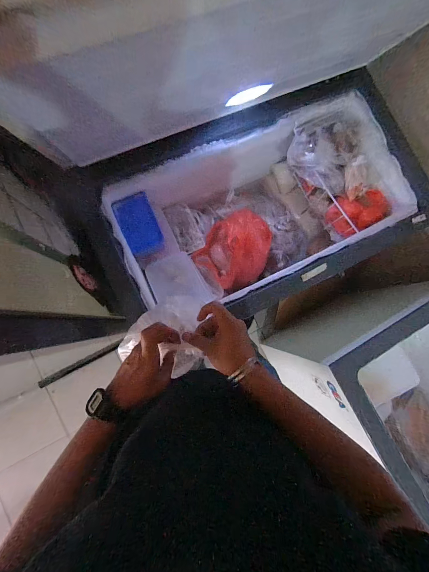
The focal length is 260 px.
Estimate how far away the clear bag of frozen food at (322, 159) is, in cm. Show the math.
Opposite edges: (334, 121), (334, 196)
Real size ≈ 25.8 cm
Apparent size = 196 − 121 = 75 px
Depth = focal length × real size / apparent size = 260 × 25.8 / 75 = 89.4 cm
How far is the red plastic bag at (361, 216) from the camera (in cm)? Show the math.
Opposite edges: (326, 224), (385, 196)
Real size ≈ 23.7 cm
Apparent size = √((385 − 326)² + (224 − 196)²) = 65 px
Depth = focal length × real size / apparent size = 260 × 23.7 / 65 = 94.8 cm
